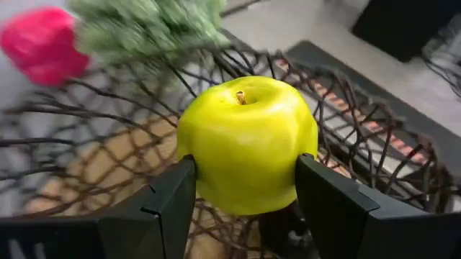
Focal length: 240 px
Side to side, the width of the yellow-green apple at pixel <246, 144> is about 65 millimetres.
